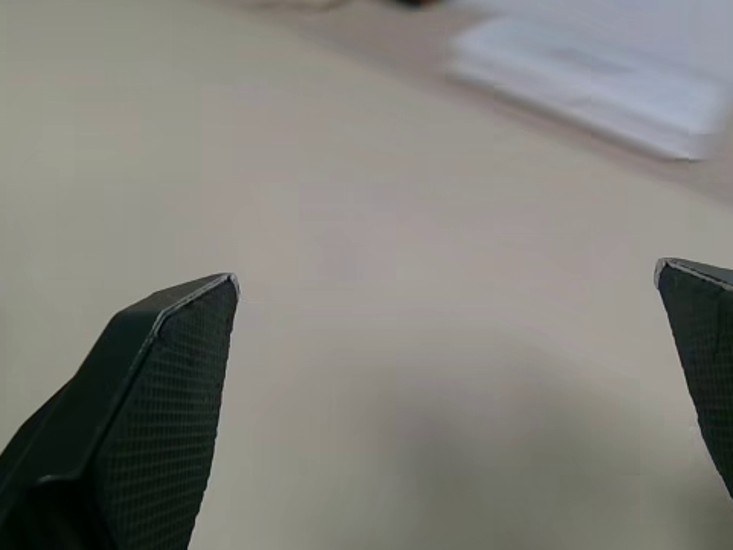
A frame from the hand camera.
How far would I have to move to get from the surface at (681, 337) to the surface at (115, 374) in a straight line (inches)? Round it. 3 inches
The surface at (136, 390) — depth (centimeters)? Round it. 7 centimeters
